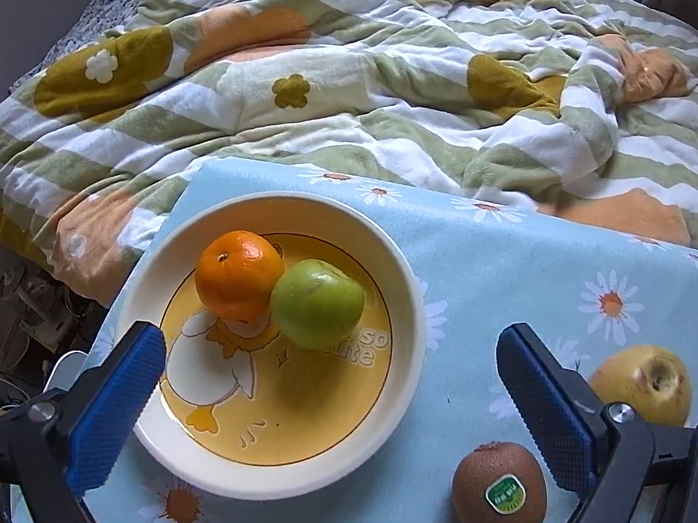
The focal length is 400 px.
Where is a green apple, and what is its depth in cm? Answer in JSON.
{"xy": [318, 303], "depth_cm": 20.7}
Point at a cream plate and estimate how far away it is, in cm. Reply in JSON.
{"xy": [249, 414], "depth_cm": 21.9}
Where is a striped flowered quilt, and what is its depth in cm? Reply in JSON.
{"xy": [432, 67], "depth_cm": 60.9}
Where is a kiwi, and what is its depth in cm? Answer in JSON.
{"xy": [496, 484], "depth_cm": 14.8}
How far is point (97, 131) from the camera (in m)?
0.678
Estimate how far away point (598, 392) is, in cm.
16.0
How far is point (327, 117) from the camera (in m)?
0.641
